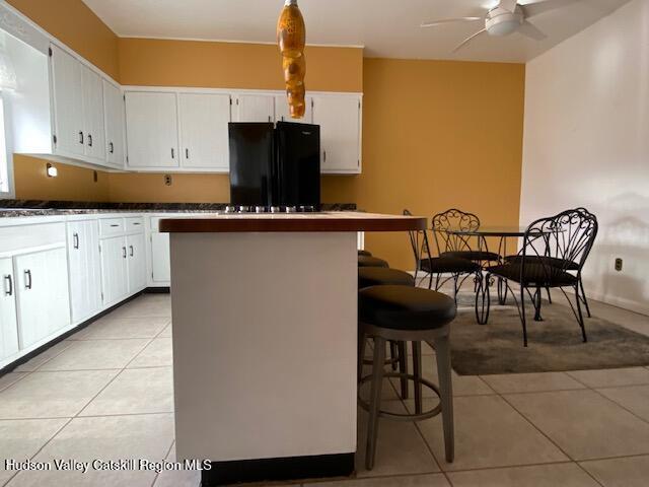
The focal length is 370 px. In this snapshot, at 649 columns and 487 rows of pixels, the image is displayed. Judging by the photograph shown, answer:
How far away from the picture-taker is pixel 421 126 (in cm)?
465

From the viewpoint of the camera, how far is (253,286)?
1106 mm

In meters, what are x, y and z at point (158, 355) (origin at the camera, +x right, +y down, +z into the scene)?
(-1.02, 0.69, 2.25)

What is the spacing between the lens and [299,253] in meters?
1.11

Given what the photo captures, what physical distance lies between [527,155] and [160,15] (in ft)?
14.6

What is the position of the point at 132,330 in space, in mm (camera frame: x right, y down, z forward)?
(-1443, 651, 2744)

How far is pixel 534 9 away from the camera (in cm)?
292

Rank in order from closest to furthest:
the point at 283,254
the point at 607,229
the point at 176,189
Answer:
the point at 283,254 < the point at 607,229 < the point at 176,189

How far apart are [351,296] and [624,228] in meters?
3.36

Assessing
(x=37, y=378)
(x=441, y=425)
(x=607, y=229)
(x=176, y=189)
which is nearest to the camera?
(x=441, y=425)

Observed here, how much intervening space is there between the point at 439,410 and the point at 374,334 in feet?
1.19

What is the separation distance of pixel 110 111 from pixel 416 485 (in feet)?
13.2

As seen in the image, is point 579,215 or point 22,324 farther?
point 579,215

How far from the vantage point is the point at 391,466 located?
1.28 meters

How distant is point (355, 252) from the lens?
44.6 inches

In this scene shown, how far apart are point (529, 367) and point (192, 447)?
1828 millimetres

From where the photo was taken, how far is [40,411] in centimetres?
163

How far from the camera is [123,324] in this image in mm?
2895

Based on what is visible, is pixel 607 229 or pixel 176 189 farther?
pixel 176 189

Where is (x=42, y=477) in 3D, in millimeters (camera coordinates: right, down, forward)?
(-956, 792, 1237)

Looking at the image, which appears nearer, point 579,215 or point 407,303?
point 407,303

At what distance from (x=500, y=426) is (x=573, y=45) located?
419 cm

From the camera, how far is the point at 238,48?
4023mm
